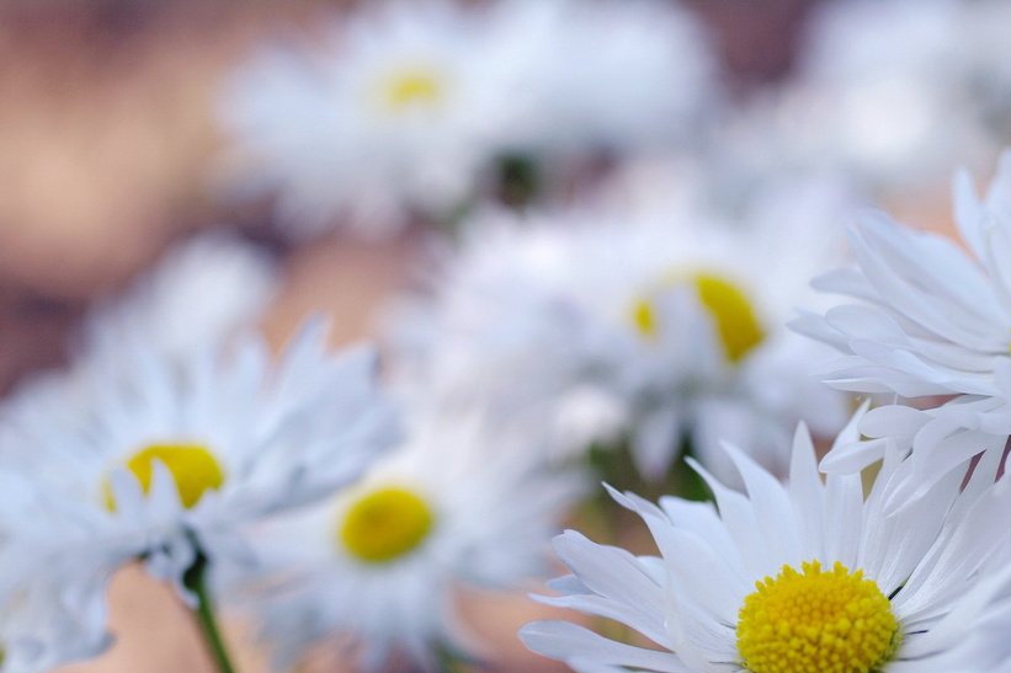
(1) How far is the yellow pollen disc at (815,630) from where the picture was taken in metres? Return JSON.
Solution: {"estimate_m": 0.232}
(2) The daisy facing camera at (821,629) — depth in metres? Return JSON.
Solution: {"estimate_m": 0.233}
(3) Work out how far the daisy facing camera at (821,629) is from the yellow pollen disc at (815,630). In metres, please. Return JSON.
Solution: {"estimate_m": 0.001}
